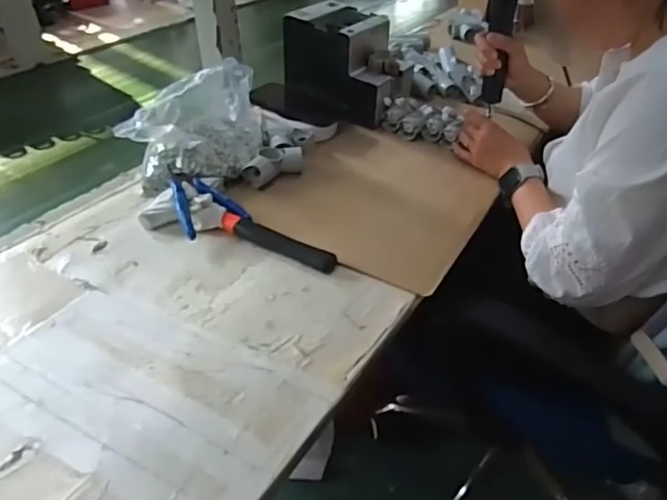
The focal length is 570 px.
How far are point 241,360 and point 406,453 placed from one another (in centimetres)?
85.1

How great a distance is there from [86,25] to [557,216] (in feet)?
3.610

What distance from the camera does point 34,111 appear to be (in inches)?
45.10

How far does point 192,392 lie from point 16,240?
1.053 feet

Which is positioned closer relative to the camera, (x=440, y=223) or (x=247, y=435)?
(x=247, y=435)

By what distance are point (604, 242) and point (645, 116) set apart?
14.3cm

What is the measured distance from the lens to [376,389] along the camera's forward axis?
135.7cm

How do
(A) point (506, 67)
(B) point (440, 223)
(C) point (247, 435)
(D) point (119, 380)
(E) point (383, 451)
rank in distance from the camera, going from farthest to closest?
(E) point (383, 451) → (A) point (506, 67) → (B) point (440, 223) → (D) point (119, 380) → (C) point (247, 435)

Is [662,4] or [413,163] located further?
[413,163]

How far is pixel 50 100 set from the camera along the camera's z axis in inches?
45.49

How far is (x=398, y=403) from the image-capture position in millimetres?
1341

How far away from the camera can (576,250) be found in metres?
0.618

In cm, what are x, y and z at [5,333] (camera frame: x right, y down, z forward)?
(-30.0, 7.6, 61.7)

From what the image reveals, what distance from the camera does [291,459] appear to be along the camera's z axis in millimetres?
504

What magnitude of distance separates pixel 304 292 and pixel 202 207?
0.574 feet

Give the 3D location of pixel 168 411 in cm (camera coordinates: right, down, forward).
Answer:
(-13.6, 13.8, 54.3)

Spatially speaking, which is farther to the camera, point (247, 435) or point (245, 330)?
point (245, 330)

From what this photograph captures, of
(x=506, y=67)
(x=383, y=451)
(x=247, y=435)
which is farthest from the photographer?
(x=383, y=451)

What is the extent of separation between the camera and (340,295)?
0.644 metres

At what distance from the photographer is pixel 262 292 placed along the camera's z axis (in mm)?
652

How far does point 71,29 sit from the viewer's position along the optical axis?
4.265ft

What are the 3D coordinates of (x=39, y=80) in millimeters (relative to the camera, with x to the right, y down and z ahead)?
(-514, -311, 1141)

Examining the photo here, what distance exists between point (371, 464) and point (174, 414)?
0.862m
